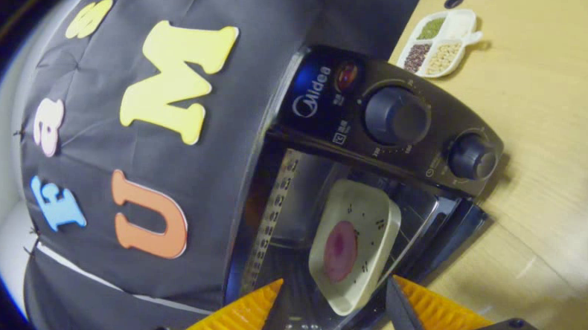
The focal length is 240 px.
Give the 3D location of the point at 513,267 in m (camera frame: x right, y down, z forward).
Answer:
(0.177, 0.092, 0.114)

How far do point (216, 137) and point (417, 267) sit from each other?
538 mm

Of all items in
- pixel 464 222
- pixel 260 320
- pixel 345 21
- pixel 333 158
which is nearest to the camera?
pixel 260 320

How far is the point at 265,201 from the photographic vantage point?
14.3 centimetres

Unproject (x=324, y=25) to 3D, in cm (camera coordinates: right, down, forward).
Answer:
(5.8, -40.8, 51.2)

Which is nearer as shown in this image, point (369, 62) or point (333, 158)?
point (369, 62)

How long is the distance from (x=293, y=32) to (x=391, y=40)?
0.257m

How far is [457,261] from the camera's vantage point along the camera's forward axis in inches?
6.95

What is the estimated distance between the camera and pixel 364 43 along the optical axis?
1.737 ft

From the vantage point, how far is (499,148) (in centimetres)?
14.1

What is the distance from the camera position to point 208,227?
0.647 m

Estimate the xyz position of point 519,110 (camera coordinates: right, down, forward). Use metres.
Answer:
(0.213, -0.071, 0.149)

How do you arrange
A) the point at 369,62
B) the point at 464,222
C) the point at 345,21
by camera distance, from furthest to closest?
the point at 345,21
the point at 464,222
the point at 369,62

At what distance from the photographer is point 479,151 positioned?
120mm

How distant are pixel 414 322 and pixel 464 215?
135 mm

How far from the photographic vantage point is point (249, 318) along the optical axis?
88 mm

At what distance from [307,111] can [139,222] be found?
0.758 m

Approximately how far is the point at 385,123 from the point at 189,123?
0.567 meters

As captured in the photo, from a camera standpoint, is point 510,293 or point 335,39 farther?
point 335,39

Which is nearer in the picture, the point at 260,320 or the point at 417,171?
the point at 260,320

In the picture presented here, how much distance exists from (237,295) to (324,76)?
20.5cm

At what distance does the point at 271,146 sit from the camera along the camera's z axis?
12.7 cm

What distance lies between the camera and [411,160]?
0.439 feet
